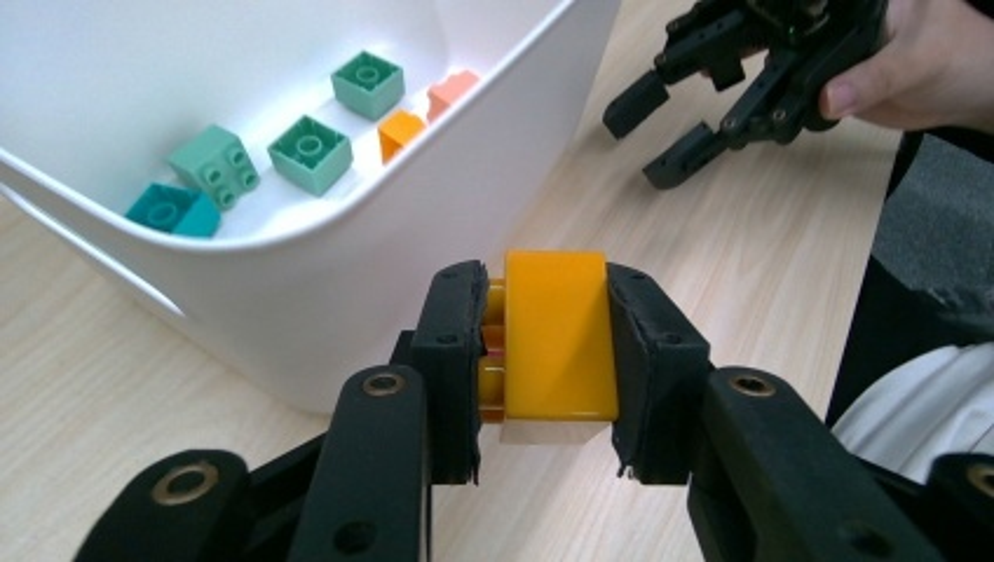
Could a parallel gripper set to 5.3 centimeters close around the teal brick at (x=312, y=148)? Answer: yes
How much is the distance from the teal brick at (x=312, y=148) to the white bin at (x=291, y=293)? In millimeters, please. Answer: 189 millimeters
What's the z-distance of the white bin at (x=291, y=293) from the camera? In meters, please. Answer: 0.12 meters
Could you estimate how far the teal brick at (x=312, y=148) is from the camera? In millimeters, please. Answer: 285 millimeters
